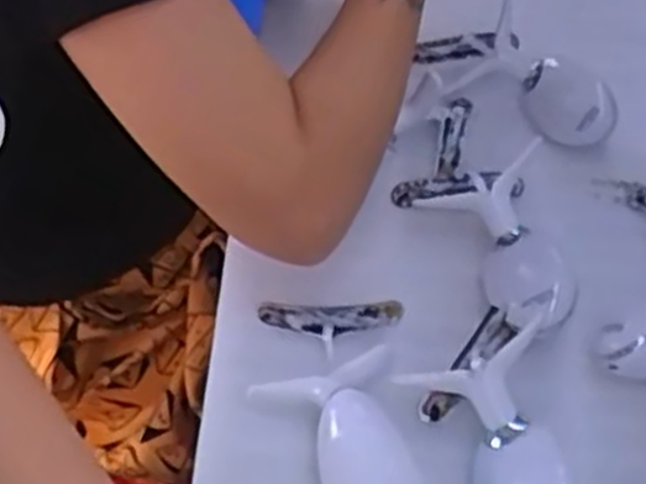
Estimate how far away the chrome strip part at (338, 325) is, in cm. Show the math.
Edge pixels: (257, 317), (402, 314)
Actual size: about 8.4 cm
Apparent size = sqrt((402 - 257)^2 + (317 - 314)^2) = 145 px
Focal length: about 980 px
Depth = focal length * actual size / apparent size = 980 * 8.4 / 145 = 56.8 cm
